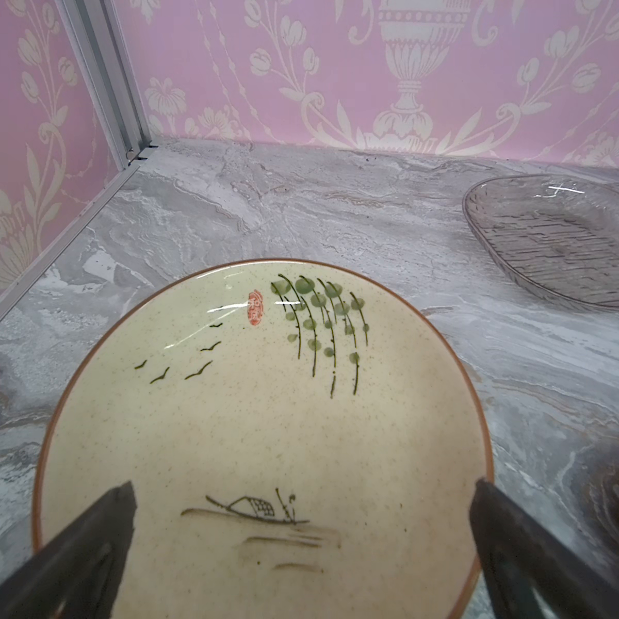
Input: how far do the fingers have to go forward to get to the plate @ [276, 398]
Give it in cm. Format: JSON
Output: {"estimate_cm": 7.8}
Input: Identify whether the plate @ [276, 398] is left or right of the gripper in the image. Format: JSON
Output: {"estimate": "left"}
